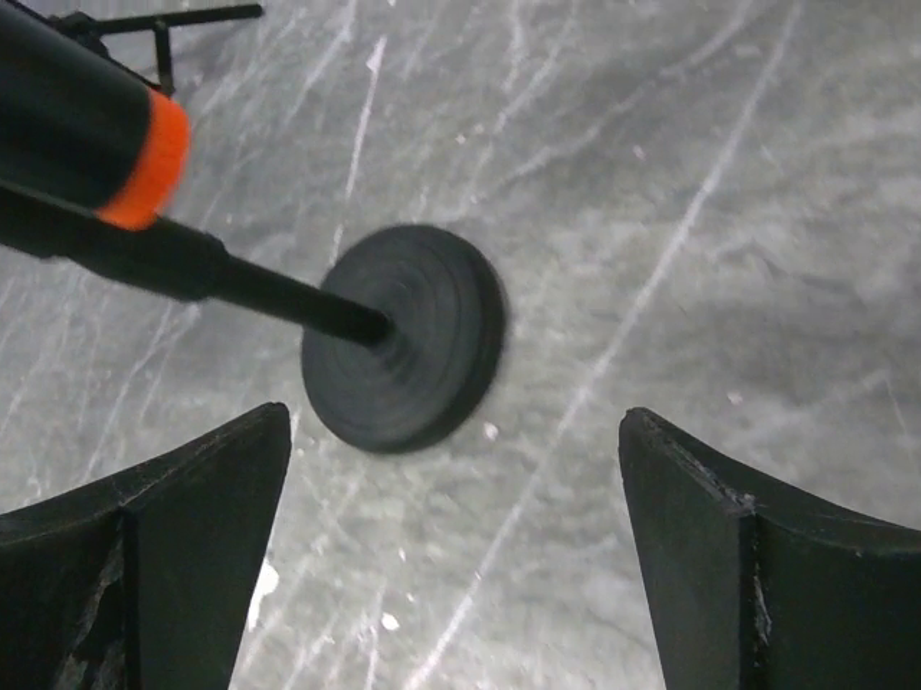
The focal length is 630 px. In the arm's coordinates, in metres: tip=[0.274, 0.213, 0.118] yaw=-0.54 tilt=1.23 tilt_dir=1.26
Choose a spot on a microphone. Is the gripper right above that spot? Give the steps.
Microphone: at (2, 108)
Where the gripper would land: (616, 459)
Gap right in the image: about -0.045 m
Gap up in the image: about 0.052 m
Image right, in the arm's axes = (cos(yaw), sin(yaw)) = (cos(-0.54), sin(-0.54)) = (0.858, -0.514)
Image up, in the arm's axes = (-sin(yaw), cos(yaw)) = (0.514, 0.858)
Move = gap right * image right + gap up * image up = -0.045 * (0.858, -0.514) + 0.052 * (0.514, 0.858) = (-0.012, 0.068) m
New position = tip + move = (0.274, 0.213) + (-0.012, 0.068) = (0.262, 0.281) m
Distance to move = sqrt((-0.012)^2 + 0.068^2) = 0.069 m
Lined up (within 0.02 m)? 0.069 >= 0.02, so no
